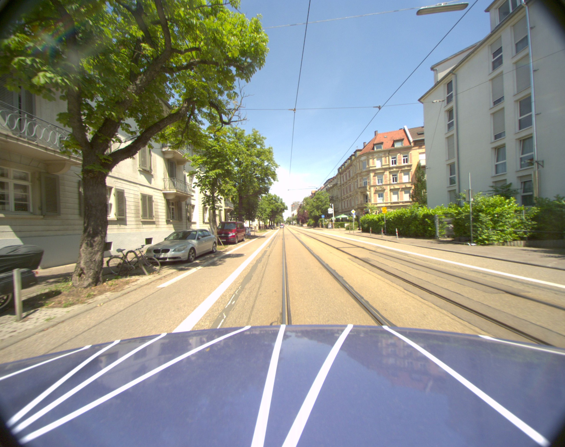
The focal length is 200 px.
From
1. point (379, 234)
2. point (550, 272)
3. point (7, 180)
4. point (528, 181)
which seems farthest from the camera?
point (379, 234)

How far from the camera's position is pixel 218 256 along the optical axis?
37.4ft

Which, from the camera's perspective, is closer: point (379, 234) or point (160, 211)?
point (160, 211)

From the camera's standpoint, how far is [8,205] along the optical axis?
687cm

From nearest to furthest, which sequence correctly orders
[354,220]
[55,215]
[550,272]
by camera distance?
[550,272] → [55,215] → [354,220]

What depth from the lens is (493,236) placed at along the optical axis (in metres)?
10.6

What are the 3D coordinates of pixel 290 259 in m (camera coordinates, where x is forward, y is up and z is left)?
(9.38, -1.61, -0.30)

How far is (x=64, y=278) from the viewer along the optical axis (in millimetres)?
6751

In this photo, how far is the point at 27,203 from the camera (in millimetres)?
7454

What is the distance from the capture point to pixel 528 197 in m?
13.8

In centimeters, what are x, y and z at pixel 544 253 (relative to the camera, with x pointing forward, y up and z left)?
(955, -131, -1256)

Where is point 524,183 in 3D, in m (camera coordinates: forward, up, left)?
(13.81, 2.94, -16.80)

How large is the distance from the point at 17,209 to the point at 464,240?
68.2 ft

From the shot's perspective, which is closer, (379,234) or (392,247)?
(392,247)

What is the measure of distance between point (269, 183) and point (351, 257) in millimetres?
19247

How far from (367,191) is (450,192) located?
21381 millimetres

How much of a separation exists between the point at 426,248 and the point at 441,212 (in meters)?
5.12

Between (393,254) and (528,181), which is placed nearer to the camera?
(393,254)

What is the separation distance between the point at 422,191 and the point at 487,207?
86.5 ft

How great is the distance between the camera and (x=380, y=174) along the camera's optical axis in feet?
132

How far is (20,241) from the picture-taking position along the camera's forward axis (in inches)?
276

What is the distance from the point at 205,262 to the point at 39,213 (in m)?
6.30

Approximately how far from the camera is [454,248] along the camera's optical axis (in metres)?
11.4
